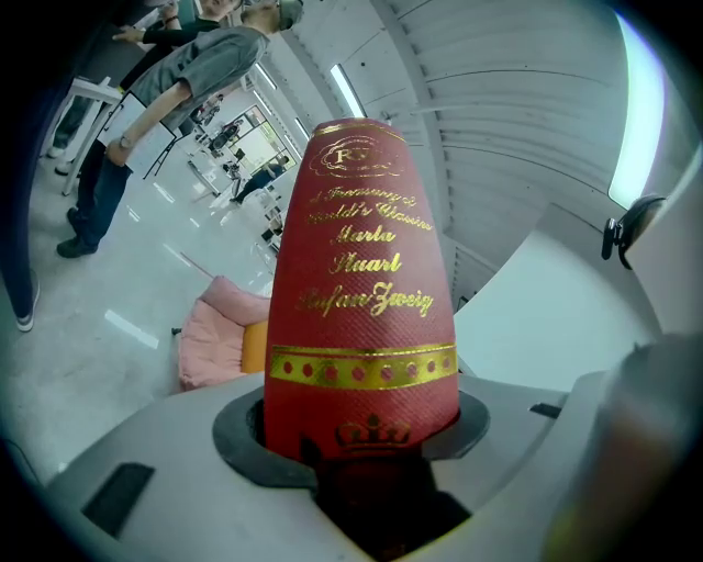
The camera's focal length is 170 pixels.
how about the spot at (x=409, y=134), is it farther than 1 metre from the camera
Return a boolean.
true
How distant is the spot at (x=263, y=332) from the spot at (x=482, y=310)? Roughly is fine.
1.1 metres
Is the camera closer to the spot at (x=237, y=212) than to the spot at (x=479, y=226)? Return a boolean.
false
